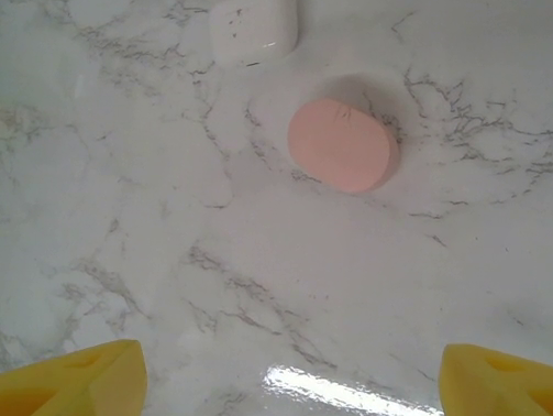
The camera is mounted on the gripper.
1. Say how much deeper the spot at pixel [30, 36] sits than the spot at pixel [405, 412]. A rough figure will do.
Looks like 17 centimetres.
2. Could you check if the spot at pixel [98, 229] is closer to the camera than 60 centimetres? Reply YES or NO.
YES
3. What is the distance between the camera and the spot at pixel [258, 305]? A rough figure will do.
28 centimetres or so.
4. Looking at this photo, what's the depth of the spot at pixel [506, 393]? A rough figure will do.
That's 7 centimetres.
5. Tell me how far into the scene the spot at pixel [264, 148] sits, measured from the camera. A rough figure will do.
Looks like 27 centimetres.
6. At what distance from the camera does the spot at pixel [396, 172] appear? A rough figure will do.
Estimated at 23 centimetres.
7. Checking: how far is the spot at pixel [264, 148] from the spot at pixel [396, 172]? A rough figure will do.
They're about 9 centimetres apart.
